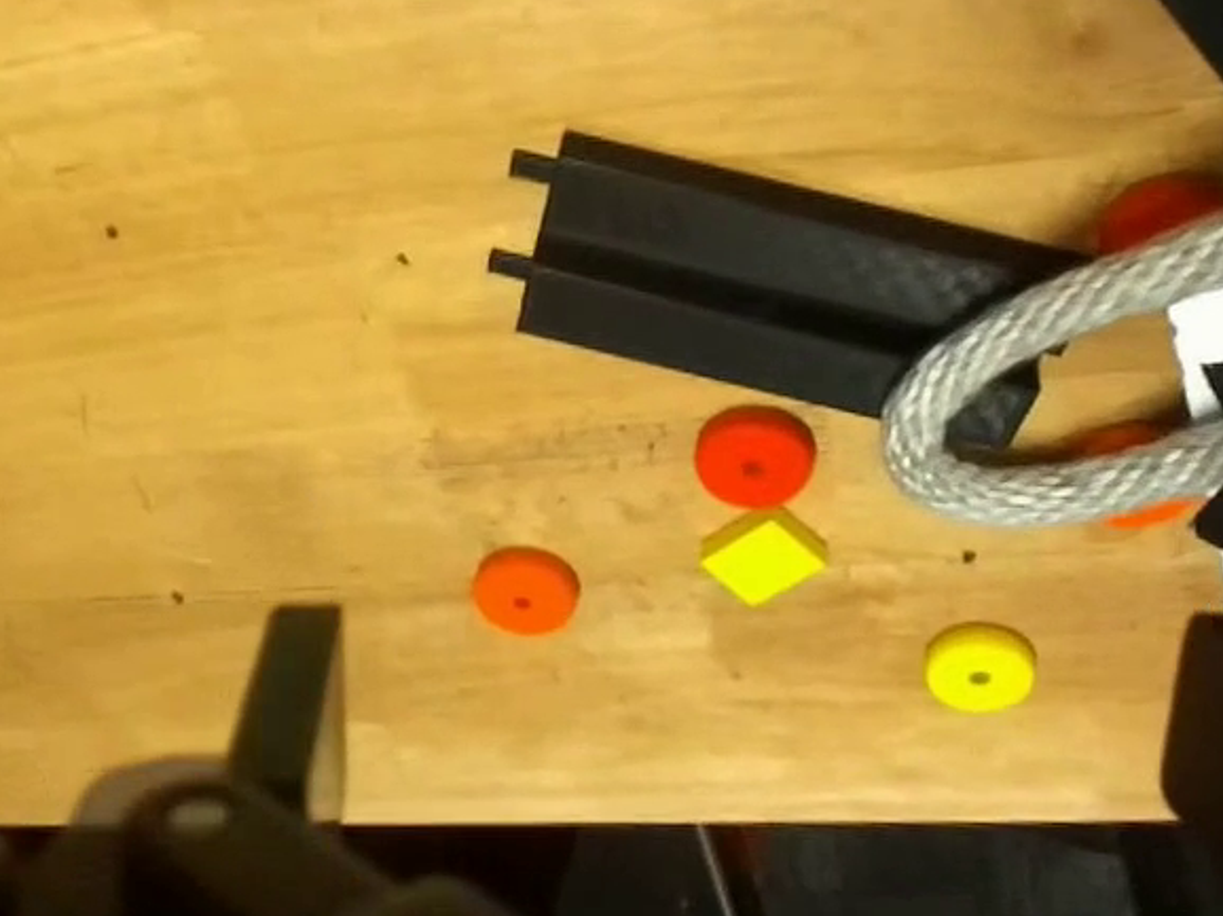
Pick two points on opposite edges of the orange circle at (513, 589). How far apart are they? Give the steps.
Real size ≈ 3.8 cm
Edges: (472, 583), (578, 600)
Size in the image = √((578 − 472)² + (600 − 583)²) = 107 px
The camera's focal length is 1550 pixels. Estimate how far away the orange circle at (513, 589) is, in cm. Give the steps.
Depth = focal length × real size / size in the image = 1550 × 3.8 / 107 = 55.0 cm
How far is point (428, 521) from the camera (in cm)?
54.7
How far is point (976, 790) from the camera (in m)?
0.598
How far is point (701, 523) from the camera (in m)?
0.525
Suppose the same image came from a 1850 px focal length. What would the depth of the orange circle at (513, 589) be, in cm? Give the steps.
Depth = focal length × real size / size in the image = 1850 × 3.8 / 107 = 65.7 cm
